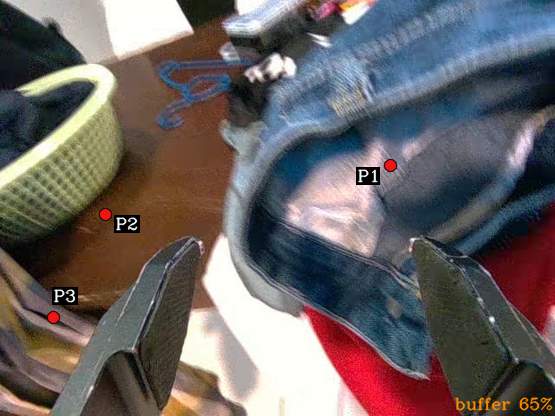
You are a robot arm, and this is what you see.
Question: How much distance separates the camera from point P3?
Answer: 32.4 centimeters

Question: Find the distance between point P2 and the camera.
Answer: 40.5 centimeters

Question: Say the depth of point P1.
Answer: 16.6 centimeters

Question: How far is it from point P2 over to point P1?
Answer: 35.0 centimeters

